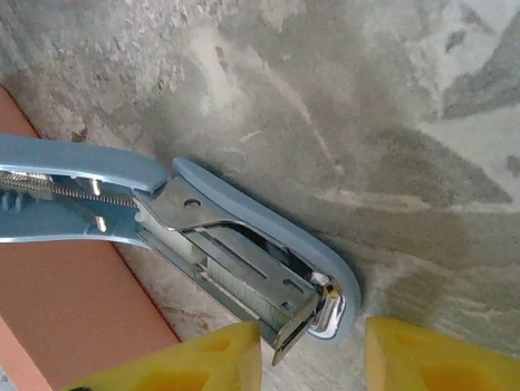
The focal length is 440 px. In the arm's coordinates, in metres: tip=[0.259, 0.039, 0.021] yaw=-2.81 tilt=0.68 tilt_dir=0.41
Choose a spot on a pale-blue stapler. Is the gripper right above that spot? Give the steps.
Pale-blue stapler: at (20, 190)
Going straight down, the gripper lands at: (313, 339)
Gap right in the image ≈ -0.075 m
Gap up in the image ≈ 0.022 m
Image right, in the arm's axes = (cos(yaw), sin(yaw)) = (cos(-2.81), sin(-2.81)) = (-0.946, -0.326)
Image up, in the arm's axes = (-sin(yaw), cos(yaw)) = (0.326, -0.946)
Move = gap right * image right + gap up * image up = -0.075 * (-0.946, -0.326) + 0.022 * (0.326, -0.946) = (0.078, 0.004) m
New position = tip + move = (0.259, 0.039) + (0.078, 0.004) = (0.337, 0.043) m
Distance to move = sqrt(0.078^2 + 0.004^2) = 0.078 m
Lined up (within 0.02 m)? 0.078 >= 0.02, so no
